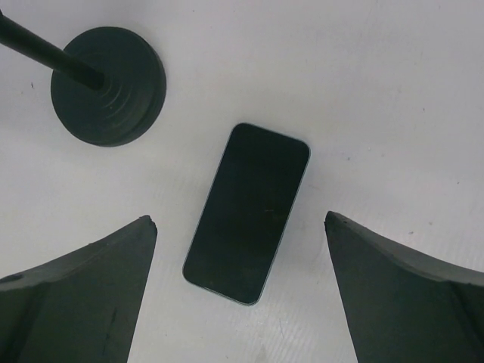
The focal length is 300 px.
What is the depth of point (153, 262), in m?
0.269
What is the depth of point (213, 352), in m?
0.256
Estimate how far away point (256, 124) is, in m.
0.261
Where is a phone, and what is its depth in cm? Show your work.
Location: (244, 217)
Edge pixels: (217, 293), (274, 132)
Apparent size = sqrt((274 - 217)**2 + (293 - 132)**2) = 171 px
Real size ~ 14.6 cm
Distance from the camera = focal length * real size / apparent size = 300 * 14.6 / 171 = 25.6 cm
